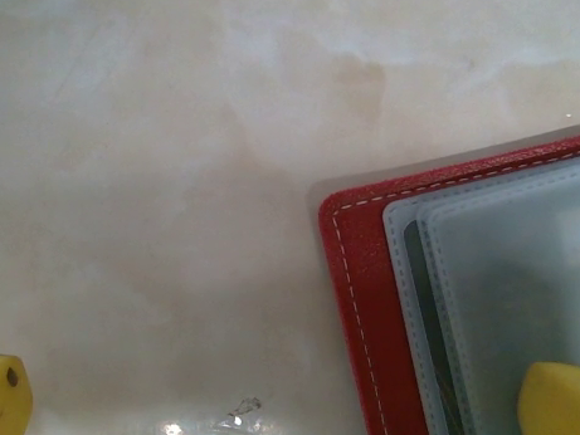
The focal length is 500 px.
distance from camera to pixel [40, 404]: 4 in
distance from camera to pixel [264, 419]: 4 in
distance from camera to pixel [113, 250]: 4 in
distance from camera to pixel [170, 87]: 4 in
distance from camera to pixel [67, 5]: 4 in
